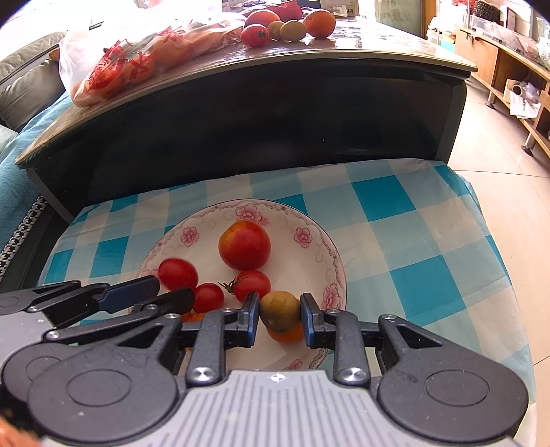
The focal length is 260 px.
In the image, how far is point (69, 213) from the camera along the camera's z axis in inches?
14.36

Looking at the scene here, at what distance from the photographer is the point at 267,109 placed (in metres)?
0.235

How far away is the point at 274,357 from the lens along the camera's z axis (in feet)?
0.578

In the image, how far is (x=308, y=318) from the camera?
10.5 centimetres

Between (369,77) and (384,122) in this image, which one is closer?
(369,77)

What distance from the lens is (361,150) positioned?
27.7 cm

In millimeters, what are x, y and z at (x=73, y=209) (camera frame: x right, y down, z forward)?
(-374, -54, 357)

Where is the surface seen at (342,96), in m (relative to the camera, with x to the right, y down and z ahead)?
(0.064, -0.141, 0.220)

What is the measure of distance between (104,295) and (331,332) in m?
0.146

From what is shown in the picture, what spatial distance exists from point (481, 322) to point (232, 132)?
30.5 cm

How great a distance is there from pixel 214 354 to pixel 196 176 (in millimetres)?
285

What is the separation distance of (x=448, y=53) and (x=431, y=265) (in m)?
0.235

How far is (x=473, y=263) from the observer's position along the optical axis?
184mm

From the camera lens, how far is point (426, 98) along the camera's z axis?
20.9cm

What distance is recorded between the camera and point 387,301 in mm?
192

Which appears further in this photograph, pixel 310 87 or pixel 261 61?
pixel 310 87

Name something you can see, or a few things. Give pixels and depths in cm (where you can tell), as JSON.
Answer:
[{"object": "floral plate", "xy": [330, 254], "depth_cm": 19.3}, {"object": "dark raised table", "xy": [275, 113], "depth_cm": 24.0}, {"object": "large red-yellow fruit", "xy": [244, 244], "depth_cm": 20.1}, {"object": "orange", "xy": [286, 335]}, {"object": "red tomato", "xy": [177, 273], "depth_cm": 18.5}, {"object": "brown-green kiwi", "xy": [278, 311], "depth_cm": 13.0}]

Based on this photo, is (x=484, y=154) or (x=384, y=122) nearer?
(x=384, y=122)
